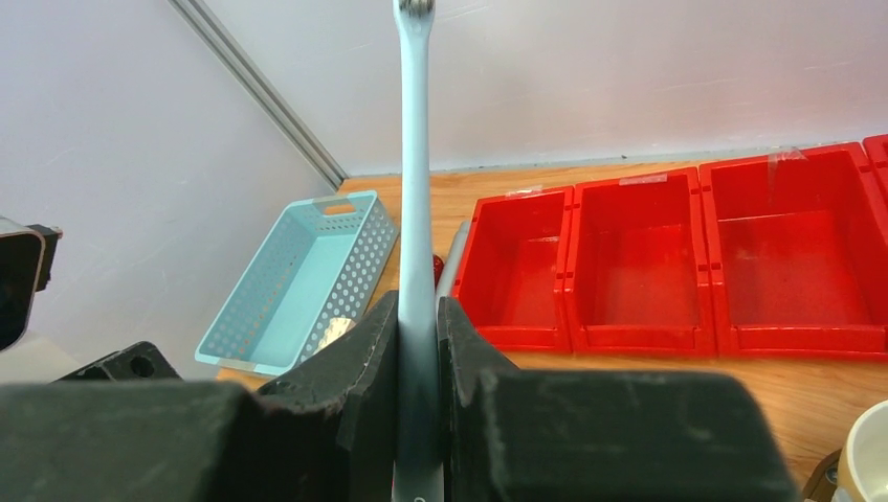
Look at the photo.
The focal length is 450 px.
The lateral correction needed for the yellow mug is to the right.
Judging by eye, the yellow mug is 0.229 m from the camera.
